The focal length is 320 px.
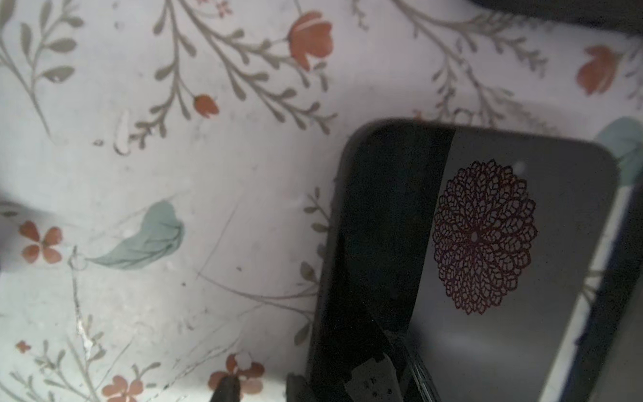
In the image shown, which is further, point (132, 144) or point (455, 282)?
point (455, 282)

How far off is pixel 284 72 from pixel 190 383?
9.0 centimetres

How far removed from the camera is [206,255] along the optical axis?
3.43 inches

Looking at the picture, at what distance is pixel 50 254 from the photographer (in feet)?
0.253

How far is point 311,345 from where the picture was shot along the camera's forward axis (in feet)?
0.327

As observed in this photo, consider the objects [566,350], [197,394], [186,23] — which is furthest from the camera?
[566,350]

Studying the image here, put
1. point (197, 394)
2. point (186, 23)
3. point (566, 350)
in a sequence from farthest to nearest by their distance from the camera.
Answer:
point (566, 350) > point (197, 394) > point (186, 23)

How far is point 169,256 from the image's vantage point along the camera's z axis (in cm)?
8.5

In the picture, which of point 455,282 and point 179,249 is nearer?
point 179,249

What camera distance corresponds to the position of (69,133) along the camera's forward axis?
0.073m

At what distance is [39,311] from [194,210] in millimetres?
54

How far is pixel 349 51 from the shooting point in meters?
0.085

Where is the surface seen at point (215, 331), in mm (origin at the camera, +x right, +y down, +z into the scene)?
(-32, 37, 92)

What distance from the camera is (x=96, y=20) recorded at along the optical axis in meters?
0.070

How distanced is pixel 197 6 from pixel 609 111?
0.113 m

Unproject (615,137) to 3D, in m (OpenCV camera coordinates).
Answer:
(0.080, -0.016, 0.107)

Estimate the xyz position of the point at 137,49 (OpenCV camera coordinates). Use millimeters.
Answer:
(-45, -35, 73)

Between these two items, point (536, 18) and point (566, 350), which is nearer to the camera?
point (536, 18)

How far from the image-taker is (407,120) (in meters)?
0.092

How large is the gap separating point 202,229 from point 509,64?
9.1 centimetres

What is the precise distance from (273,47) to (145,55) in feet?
0.104

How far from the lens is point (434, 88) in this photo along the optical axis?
3.64 inches
